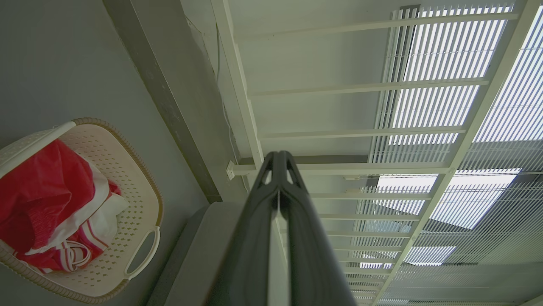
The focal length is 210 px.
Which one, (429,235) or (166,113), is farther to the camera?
(429,235)

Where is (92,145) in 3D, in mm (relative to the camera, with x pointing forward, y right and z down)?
(364, -322, -1)

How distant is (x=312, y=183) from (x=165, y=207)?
0.82m

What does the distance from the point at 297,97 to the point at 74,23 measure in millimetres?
801

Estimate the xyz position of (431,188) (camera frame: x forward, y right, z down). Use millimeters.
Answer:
(986, 784, 205)

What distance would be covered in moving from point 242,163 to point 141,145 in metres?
0.65

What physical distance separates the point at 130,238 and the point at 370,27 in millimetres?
782

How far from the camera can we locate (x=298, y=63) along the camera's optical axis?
0.90 metres

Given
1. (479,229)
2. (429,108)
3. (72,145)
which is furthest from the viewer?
(479,229)

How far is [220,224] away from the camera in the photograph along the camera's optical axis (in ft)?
2.21

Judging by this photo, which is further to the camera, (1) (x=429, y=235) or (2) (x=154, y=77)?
(1) (x=429, y=235)

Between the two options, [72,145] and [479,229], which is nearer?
[72,145]

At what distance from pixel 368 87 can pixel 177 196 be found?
2.441ft

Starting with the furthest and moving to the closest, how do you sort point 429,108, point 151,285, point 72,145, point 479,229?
point 479,229, point 429,108, point 151,285, point 72,145

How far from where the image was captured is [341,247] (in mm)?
1406

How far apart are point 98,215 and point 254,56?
2.555 feet

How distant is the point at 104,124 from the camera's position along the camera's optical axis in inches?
13.24

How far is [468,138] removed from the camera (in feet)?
2.39

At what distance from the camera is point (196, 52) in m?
0.76

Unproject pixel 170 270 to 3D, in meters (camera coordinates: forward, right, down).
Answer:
(0.580, -0.287, 0.354)

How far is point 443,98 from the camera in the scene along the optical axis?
0.81 metres

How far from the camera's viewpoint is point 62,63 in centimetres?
38.5

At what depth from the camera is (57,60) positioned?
37.8cm
